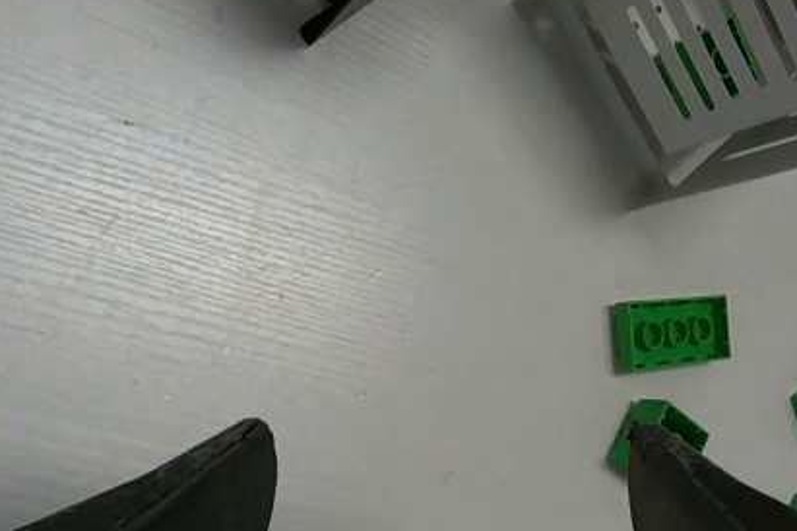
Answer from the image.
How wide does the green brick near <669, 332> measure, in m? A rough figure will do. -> About 0.03 meters.
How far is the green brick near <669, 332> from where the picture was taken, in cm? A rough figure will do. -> About 35 centimeters.
